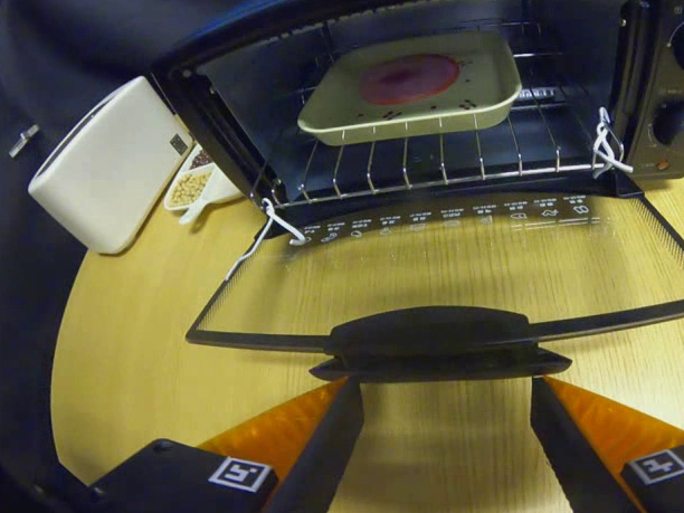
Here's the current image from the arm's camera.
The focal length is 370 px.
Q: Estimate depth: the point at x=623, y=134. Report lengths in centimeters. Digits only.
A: 17.2
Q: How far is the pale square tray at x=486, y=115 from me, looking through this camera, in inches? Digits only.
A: 7.4
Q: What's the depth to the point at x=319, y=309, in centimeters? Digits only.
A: 26.5
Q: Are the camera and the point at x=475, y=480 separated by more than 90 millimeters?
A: yes
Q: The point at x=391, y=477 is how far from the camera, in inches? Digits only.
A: 7.2
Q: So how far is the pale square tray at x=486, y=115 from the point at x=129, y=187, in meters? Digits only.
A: 0.414
